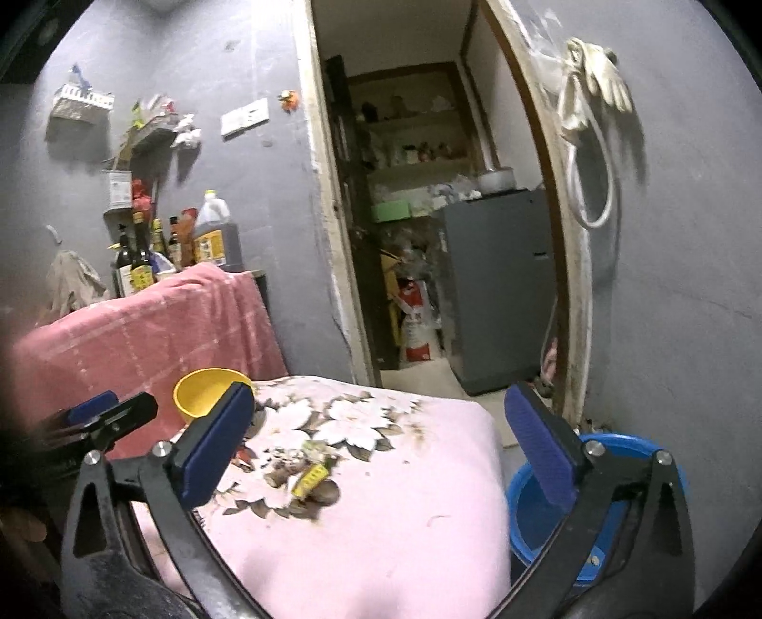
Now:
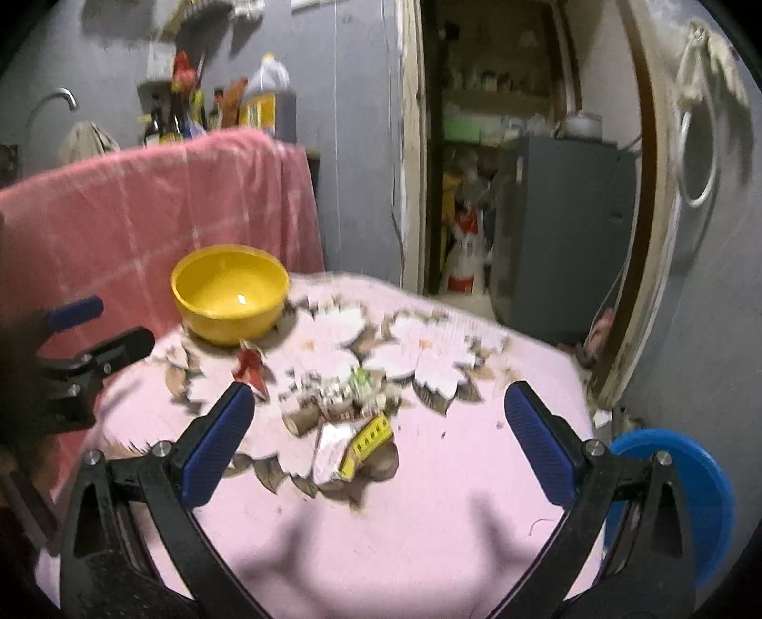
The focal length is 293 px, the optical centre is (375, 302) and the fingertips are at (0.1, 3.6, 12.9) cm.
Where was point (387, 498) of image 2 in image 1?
[334, 514]
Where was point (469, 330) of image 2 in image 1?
[387, 402]
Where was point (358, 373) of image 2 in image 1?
[308, 443]
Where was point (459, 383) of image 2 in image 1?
[377, 439]
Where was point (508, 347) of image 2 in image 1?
[418, 407]
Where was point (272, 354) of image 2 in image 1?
[252, 440]
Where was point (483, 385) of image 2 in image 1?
[394, 438]
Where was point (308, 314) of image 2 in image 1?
[273, 410]
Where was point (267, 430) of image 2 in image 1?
[256, 486]
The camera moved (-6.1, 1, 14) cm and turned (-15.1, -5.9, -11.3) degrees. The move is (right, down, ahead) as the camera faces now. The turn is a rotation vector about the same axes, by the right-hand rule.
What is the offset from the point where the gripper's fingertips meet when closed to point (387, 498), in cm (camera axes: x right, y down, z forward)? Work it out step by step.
Match in image 1: (334, 514)
Lens distortion: too large to triangulate
Depth ~ 16.6 cm
Right of the camera ~ 0.9 cm
Down from the camera ~ 13.2 cm
From the fingertips = (right, down, depth) - fingertips = (0.9, 13.2, 16.6) - (0.1, 3.6, 12.9) = (0.8, 9.6, 3.7) cm
Between the fingers? no
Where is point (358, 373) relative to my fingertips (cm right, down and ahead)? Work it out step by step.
Match in image 1: (308, 443)
Lens distortion: too large to triangulate
Depth ~ 24.5 cm
Right of the camera = (x - centre x) * depth / focal length = (358 - 375) * 24.5 / 293 = -1.4 cm
Down from the camera = (y - centre y) * depth / focal length = (373 - 302) * 24.5 / 293 = 5.9 cm
From the fingertips = (right, down, depth) - fingertips = (-1.4, 5.9, 24.5) - (0.1, 3.6, 12.9) = (-1.5, 2.3, 11.6) cm
Between the fingers? no
